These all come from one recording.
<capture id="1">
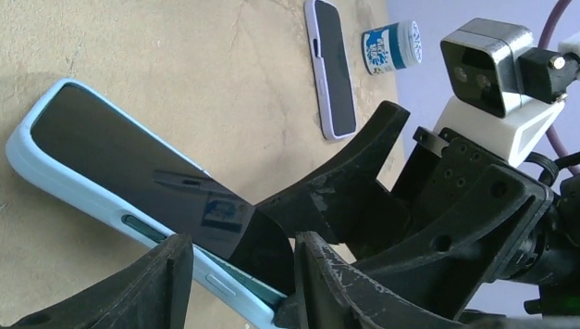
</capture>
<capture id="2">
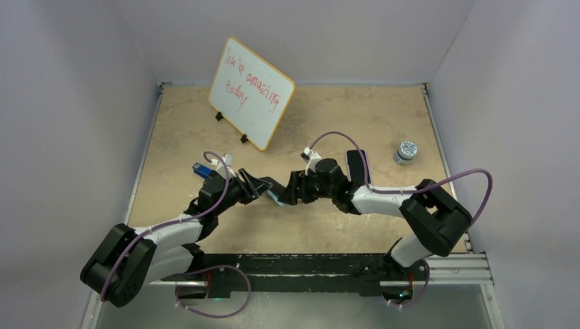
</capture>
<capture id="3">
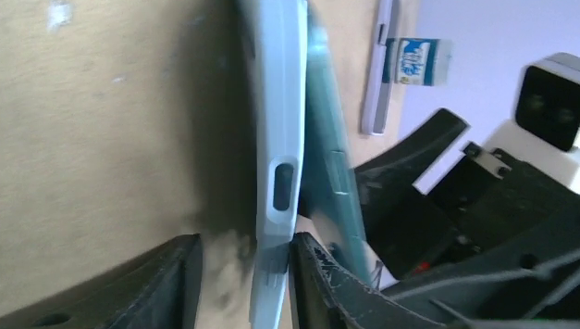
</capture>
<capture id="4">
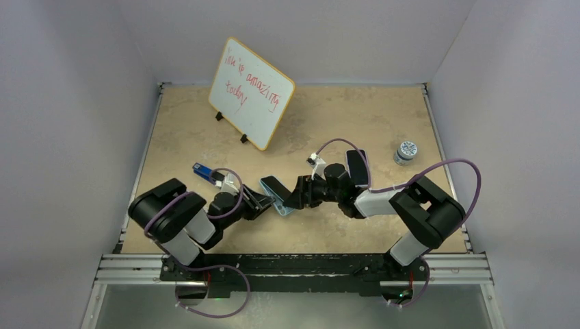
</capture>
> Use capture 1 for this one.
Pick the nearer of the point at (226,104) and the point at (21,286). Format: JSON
{"answer": "point at (21,286)"}
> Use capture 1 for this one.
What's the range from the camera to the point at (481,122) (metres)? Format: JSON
{"answer_m": 0.221}
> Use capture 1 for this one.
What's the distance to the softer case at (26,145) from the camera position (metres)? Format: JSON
{"answer_m": 0.131}
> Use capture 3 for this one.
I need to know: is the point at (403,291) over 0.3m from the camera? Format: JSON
{"answer": false}
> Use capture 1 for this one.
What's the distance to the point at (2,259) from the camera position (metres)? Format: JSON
{"answer_m": 0.150}
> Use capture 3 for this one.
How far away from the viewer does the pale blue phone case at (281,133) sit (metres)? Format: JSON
{"answer_m": 0.111}
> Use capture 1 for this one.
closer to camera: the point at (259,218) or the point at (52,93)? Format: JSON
{"answer": "point at (52,93)"}
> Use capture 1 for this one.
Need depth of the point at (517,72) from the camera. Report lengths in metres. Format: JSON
{"answer_m": 0.196}
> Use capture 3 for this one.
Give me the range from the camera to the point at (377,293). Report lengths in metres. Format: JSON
{"answer_m": 0.089}
